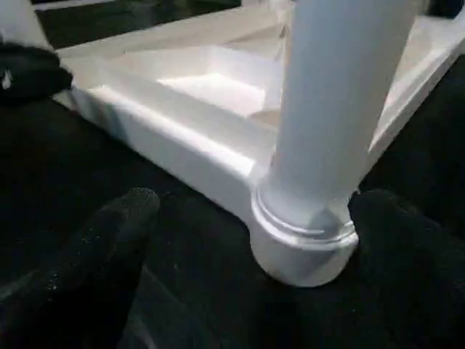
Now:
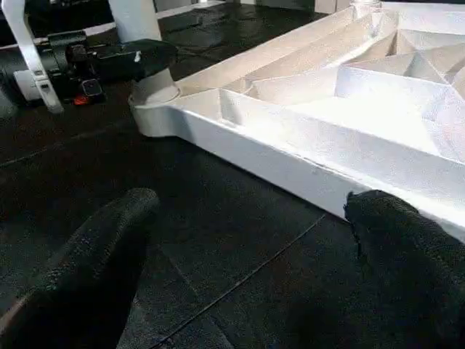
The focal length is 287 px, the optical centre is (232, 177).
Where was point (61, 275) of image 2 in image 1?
on the gripper
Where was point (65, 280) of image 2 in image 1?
on the gripper
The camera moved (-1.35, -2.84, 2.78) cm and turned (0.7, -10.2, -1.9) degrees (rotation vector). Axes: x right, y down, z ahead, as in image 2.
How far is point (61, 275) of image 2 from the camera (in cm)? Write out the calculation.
Same point in image 1: it moves with the camera, so can't triangulate
Depth ≈ 6.0 cm
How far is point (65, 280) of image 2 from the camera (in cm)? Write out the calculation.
Same point in image 1: it moves with the camera, so can't triangulate
Depth ≈ 6.0 cm
